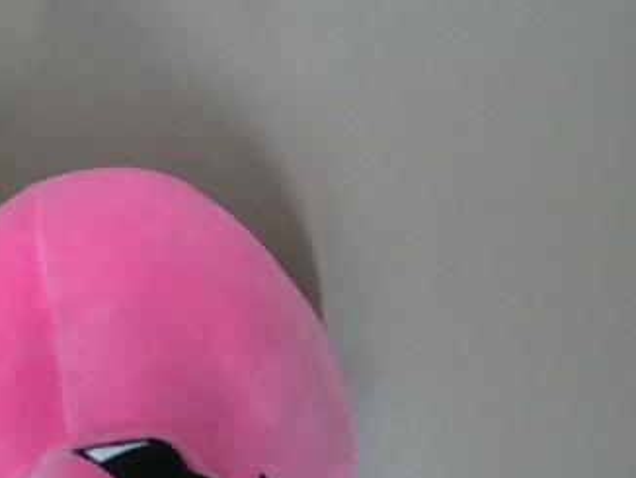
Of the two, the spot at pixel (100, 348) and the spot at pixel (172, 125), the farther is the spot at pixel (172, 125).
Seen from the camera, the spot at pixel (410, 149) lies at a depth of 30 cm.
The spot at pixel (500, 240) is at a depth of 31 cm.
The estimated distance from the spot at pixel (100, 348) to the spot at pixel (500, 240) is 18 cm.
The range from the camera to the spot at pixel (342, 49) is 29 cm.
